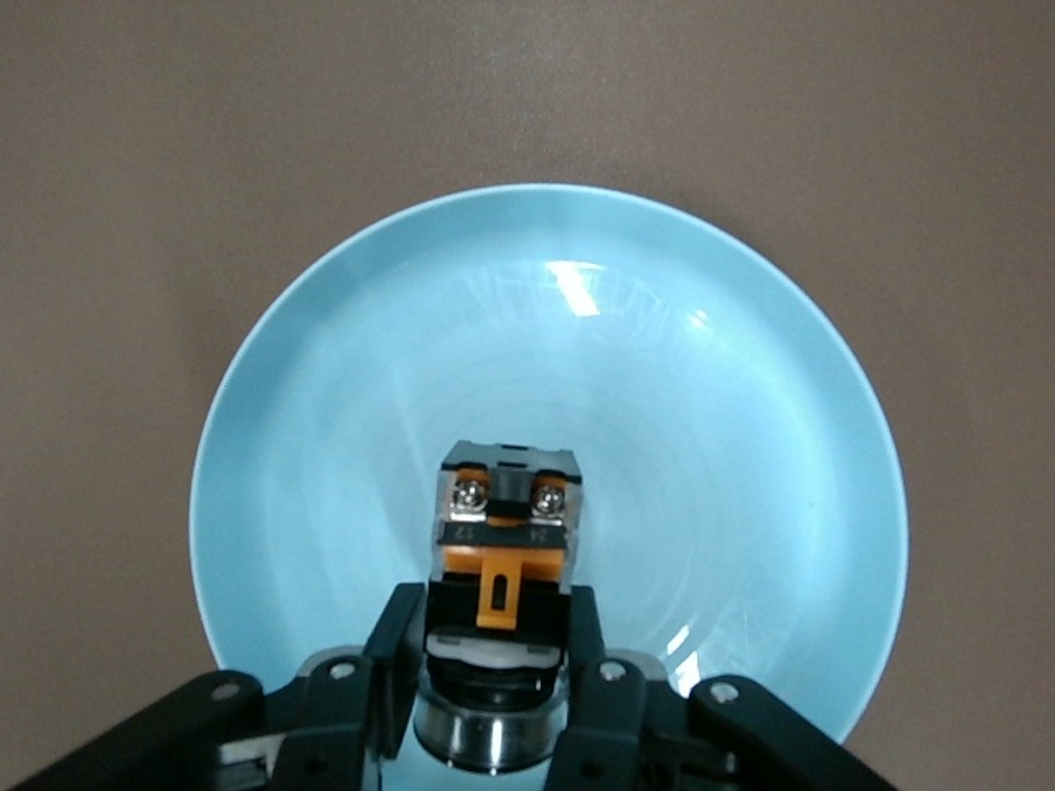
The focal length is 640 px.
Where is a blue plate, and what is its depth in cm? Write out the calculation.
Position in the image: (587, 320)
Edges: (208, 418), (901, 480)
Apparent size = √((901 − 208)² + (480 − 418)²) = 696 px
True size ≈ 17.6 cm
Depth = focal length × true size / apparent size = 640 × 17.6 / 696 = 16.2 cm
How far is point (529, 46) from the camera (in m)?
0.172
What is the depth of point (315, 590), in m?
0.185
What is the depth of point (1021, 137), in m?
0.167
